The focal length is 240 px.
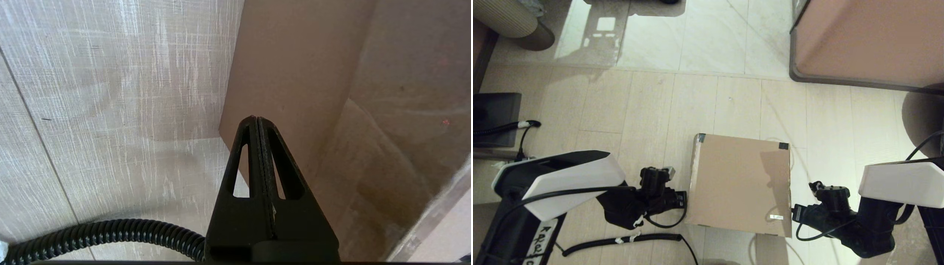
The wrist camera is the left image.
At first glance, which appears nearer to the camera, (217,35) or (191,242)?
(217,35)

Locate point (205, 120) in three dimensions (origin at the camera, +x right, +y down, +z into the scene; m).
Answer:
(-0.028, -0.012, 0.231)

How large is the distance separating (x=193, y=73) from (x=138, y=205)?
159 millimetres

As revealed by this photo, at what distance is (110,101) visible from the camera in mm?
182

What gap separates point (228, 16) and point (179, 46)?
0.137 ft

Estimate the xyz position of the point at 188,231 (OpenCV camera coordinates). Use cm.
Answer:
(-4.4, 9.2, 22.6)

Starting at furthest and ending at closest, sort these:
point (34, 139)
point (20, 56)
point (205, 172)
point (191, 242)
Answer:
point (205, 172) → point (191, 242) → point (34, 139) → point (20, 56)

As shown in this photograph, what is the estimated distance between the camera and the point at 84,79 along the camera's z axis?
0.165m

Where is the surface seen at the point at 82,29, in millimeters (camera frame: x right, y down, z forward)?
(-93, -63, 148)

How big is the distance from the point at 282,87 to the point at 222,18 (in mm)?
78

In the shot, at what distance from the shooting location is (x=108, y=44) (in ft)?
0.522

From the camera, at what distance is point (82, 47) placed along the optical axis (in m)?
0.154

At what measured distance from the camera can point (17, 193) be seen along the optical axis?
0.636 feet

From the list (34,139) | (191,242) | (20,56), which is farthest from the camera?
(191,242)

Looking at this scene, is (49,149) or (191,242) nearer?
(49,149)

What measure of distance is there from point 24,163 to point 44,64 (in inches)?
3.26

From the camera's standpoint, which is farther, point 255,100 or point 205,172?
point 205,172

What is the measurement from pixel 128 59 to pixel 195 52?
0.048 metres

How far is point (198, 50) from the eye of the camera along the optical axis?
18.8 cm

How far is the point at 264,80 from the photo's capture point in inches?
6.30

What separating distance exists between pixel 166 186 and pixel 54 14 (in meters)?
0.178

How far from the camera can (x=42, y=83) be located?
15.6 cm

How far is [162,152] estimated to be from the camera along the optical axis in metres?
0.233
